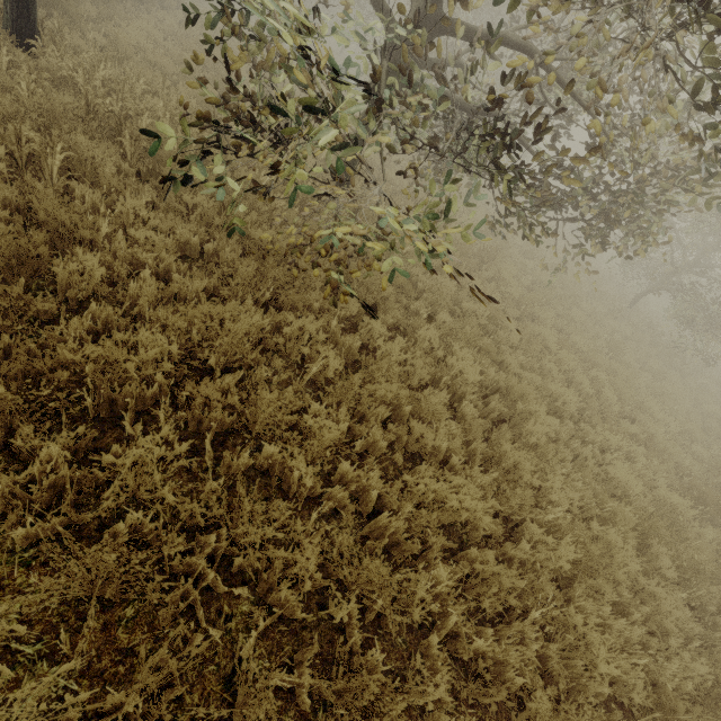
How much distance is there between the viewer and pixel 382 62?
520cm

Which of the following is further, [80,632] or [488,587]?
[488,587]

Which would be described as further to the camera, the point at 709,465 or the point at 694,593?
the point at 709,465

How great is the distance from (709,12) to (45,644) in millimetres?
6068

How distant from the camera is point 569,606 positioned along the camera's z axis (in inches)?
140

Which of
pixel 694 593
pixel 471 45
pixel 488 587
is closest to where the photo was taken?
pixel 488 587

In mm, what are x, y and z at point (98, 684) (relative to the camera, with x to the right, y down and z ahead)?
(-1518, 1878, 2090)

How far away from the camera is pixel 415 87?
436 cm

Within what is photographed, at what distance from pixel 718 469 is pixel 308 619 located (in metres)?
9.76

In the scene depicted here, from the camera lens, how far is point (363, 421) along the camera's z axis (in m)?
4.21

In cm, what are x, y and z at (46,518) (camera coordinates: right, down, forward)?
(-214, 108, 246)

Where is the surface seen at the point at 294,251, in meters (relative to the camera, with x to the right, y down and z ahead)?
(-0.77, -1.27, 4.23)

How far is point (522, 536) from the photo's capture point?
405 cm

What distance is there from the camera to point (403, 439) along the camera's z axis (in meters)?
4.36

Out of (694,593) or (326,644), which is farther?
(694,593)

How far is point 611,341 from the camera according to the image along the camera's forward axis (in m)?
10.7

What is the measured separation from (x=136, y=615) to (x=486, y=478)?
3.60 meters

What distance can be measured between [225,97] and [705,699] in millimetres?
7771

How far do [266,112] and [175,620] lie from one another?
14.4 feet

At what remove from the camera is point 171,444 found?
3.19 meters

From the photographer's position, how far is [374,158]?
470 inches

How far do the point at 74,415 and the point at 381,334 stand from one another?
369cm

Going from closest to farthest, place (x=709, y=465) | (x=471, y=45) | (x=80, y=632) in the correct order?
(x=80, y=632)
(x=471, y=45)
(x=709, y=465)
